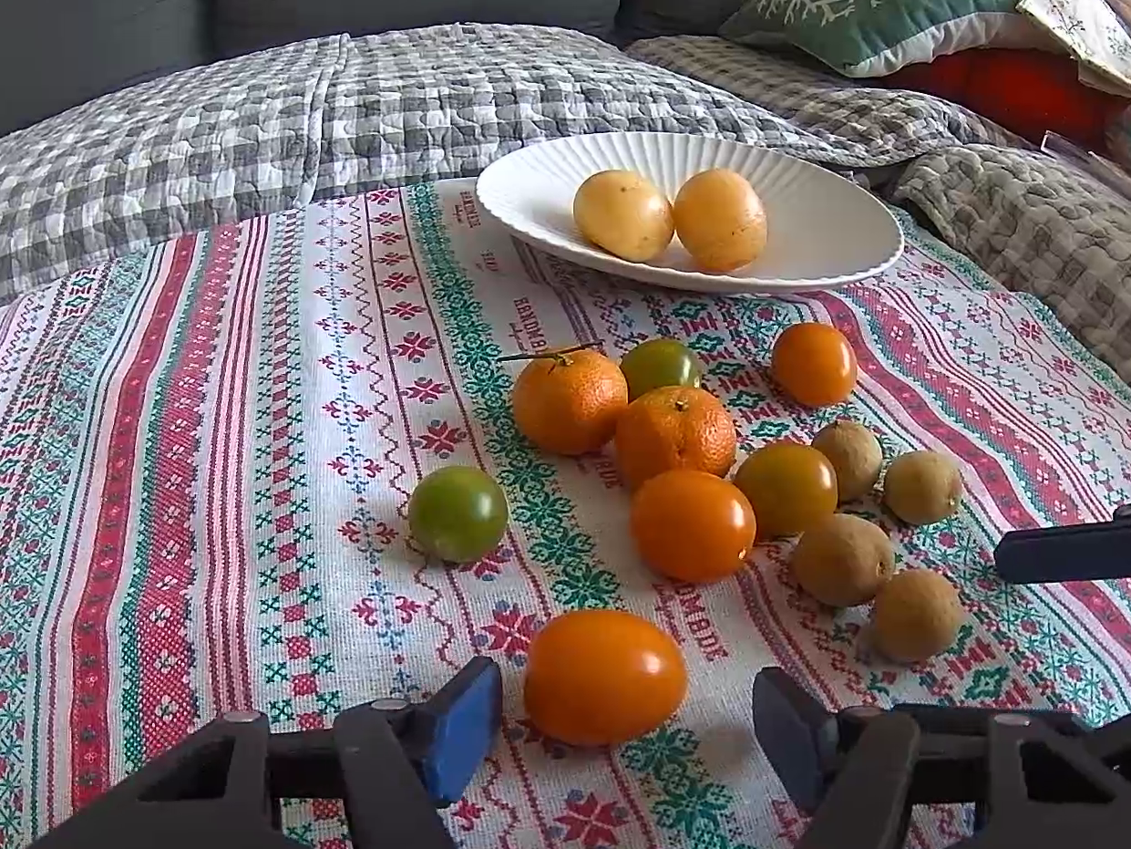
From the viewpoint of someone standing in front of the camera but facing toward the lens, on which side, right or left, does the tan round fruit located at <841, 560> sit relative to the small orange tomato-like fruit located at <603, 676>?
Left.

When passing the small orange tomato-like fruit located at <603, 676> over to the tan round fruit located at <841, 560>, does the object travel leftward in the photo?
No.

